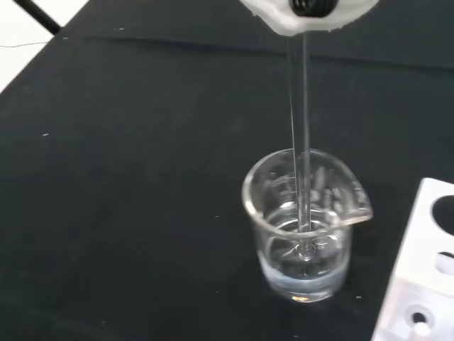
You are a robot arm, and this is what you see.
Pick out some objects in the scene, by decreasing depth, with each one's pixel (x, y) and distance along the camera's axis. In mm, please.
1. clear glass beaker: [311, 266]; 279 mm
2. white test tube rack: [418, 305]; 258 mm

